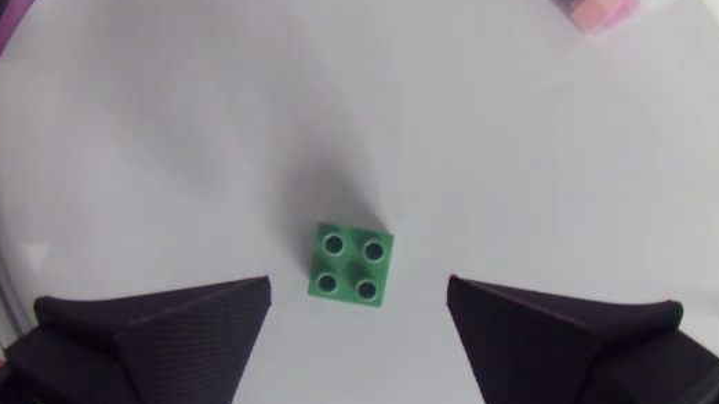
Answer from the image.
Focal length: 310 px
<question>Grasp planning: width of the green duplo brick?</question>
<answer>The width of the green duplo brick is 31 millimeters.</answer>
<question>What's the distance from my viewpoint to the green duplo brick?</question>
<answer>Judging by eye, the green duplo brick is 124 millimeters from the camera.</answer>
